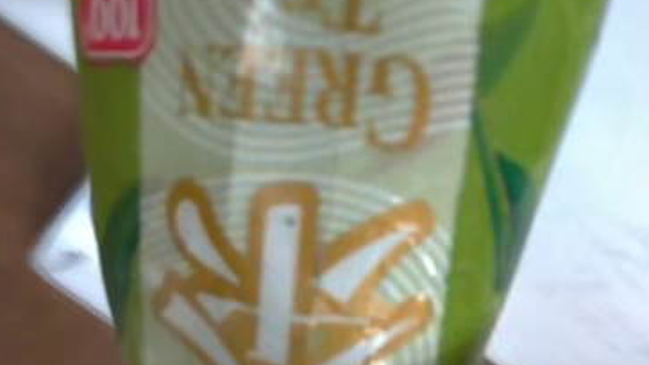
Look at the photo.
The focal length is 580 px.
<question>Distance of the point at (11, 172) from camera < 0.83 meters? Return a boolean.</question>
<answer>True</answer>
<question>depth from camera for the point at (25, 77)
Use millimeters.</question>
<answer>Approx. 404 millimeters.</answer>
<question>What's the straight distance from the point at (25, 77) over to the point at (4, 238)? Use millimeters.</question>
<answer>Approx. 122 millimeters.</answer>
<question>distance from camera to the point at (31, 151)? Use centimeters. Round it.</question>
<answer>Approx. 39 centimeters.</answer>
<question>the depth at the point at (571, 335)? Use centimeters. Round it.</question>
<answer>Approx. 48 centimeters.</answer>
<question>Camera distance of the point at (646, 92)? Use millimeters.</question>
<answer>Approx. 293 millimeters.</answer>
